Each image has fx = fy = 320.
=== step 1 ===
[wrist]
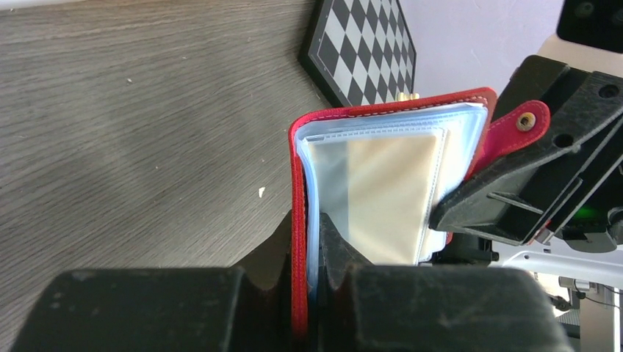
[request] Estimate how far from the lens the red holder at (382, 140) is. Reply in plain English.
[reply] The red holder at (382, 140) appears at a camera distance of 116 mm.
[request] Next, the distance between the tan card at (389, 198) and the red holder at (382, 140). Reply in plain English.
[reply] The distance of the tan card at (389, 198) from the red holder at (382, 140) is about 30 mm.
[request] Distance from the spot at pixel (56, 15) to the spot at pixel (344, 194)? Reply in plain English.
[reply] The real-world distance between the spot at pixel (344, 194) and the spot at pixel (56, 15) is approximately 165 mm.
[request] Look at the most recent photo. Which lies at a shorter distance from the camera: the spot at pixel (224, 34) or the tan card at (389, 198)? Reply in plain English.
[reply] Between the spot at pixel (224, 34) and the tan card at (389, 198), the lens is nearest to the tan card at (389, 198).
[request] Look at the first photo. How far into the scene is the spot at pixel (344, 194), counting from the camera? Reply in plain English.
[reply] The spot at pixel (344, 194) is at a depth of 129 mm.
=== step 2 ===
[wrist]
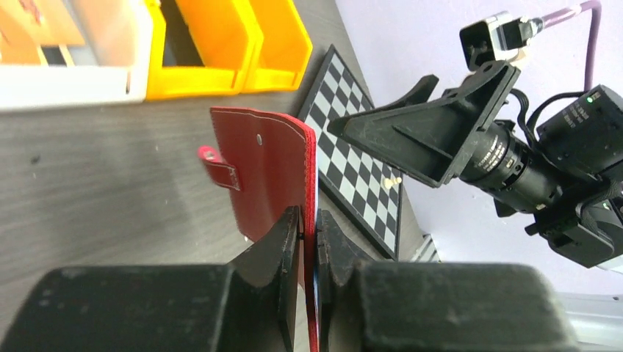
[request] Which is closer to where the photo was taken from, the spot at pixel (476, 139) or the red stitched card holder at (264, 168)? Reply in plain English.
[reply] Looking at the spot at pixel (476, 139) and the red stitched card holder at (264, 168), what sits nearer the lens is the red stitched card holder at (264, 168).
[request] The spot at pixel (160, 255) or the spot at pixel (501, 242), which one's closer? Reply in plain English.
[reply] The nearer to the camera, of the spot at pixel (501, 242) and the spot at pixel (160, 255), is the spot at pixel (160, 255).
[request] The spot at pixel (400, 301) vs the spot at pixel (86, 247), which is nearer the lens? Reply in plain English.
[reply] Between the spot at pixel (400, 301) and the spot at pixel (86, 247), the lens is nearest to the spot at pixel (400, 301).
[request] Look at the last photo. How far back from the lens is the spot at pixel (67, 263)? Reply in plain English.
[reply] The distance from the camera to the spot at pixel (67, 263) comes out to 220 mm.
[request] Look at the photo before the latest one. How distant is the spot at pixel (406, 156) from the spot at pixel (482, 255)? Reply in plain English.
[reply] A string stretched from the spot at pixel (482, 255) to the spot at pixel (406, 156) would measure 388 mm.
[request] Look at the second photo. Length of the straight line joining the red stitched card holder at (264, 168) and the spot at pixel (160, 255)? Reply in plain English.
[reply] The segment joining the red stitched card holder at (264, 168) and the spot at pixel (160, 255) has a length of 166 mm.
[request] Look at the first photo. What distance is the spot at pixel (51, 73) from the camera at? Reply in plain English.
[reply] The estimated depth of the spot at pixel (51, 73) from the camera is 152 mm.
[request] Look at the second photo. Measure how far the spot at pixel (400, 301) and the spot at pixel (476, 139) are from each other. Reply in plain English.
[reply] The spot at pixel (400, 301) and the spot at pixel (476, 139) sit about 232 mm from each other.
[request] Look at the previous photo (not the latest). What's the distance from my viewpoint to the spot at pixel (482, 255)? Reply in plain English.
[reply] Seen from the camera, the spot at pixel (482, 255) lies at a depth of 434 mm.
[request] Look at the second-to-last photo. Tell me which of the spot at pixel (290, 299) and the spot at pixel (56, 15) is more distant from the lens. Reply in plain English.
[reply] As for the spot at pixel (290, 299) and the spot at pixel (56, 15), the farther away is the spot at pixel (56, 15).
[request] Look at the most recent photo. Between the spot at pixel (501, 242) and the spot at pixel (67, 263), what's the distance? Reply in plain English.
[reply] In the real scene, the spot at pixel (501, 242) and the spot at pixel (67, 263) are separated by 783 mm, point to point.
